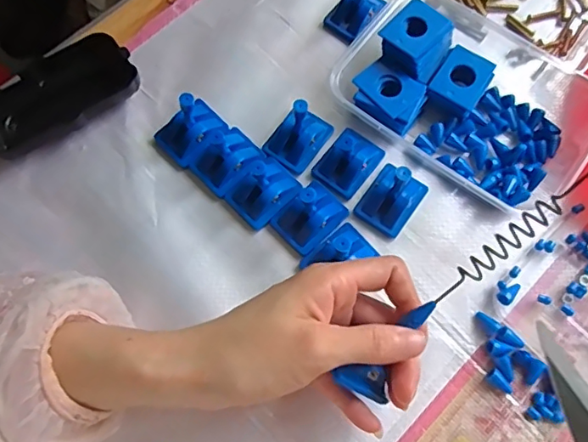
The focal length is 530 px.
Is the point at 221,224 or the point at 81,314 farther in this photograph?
the point at 221,224

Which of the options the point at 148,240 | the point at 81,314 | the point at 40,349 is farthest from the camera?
the point at 148,240

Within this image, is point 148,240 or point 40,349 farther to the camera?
point 148,240

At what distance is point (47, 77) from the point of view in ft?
1.251

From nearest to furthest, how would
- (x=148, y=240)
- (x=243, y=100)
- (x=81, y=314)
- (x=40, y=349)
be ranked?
(x=40, y=349), (x=81, y=314), (x=148, y=240), (x=243, y=100)

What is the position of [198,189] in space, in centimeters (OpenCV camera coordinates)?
(-6.6, -2.1, 36.6)

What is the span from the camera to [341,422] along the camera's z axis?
308 mm

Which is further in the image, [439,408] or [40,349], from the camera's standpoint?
[439,408]

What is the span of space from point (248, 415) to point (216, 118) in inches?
7.84

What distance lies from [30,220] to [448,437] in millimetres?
303

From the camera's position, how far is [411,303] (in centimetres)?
28.1

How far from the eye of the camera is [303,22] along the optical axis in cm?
41.1

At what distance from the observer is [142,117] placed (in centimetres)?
38.5

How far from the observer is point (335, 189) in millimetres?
358

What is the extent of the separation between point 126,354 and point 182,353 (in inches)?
1.11

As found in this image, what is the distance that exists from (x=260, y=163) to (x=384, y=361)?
162mm

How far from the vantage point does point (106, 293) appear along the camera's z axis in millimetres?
306

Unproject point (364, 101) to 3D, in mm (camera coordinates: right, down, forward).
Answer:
(48, -82, 362)

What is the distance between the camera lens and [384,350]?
263 millimetres

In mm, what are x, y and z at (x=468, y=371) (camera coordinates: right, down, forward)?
(107, 93, 325)

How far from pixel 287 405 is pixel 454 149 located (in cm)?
20.6

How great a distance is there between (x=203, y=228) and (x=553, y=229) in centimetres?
23.4

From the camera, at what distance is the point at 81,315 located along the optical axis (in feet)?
0.949
